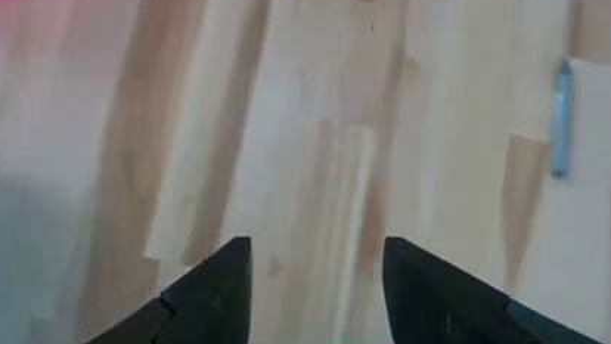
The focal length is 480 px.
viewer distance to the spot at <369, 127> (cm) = 33.2
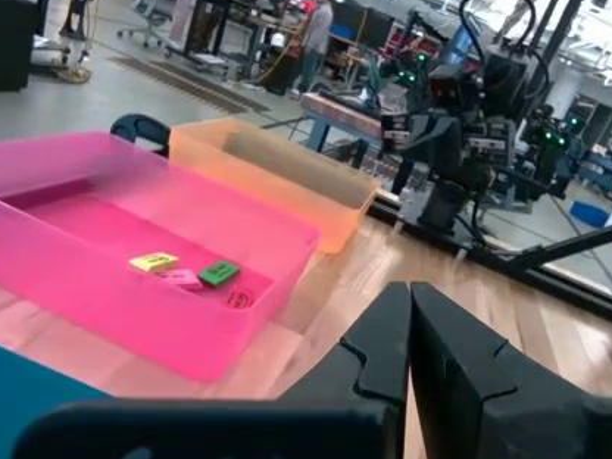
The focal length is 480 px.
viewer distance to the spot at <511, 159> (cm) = 55.0
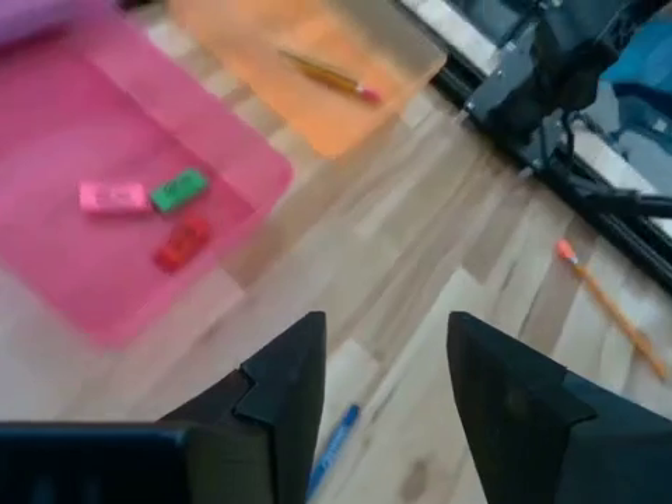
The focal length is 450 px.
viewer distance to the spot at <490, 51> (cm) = 64.7
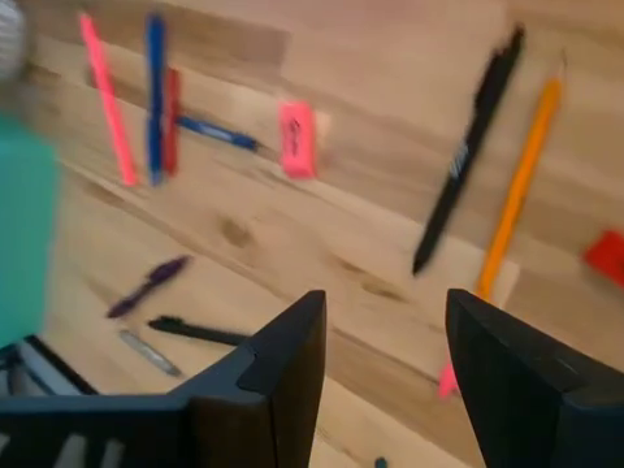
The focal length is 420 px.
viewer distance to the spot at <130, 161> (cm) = 40.1
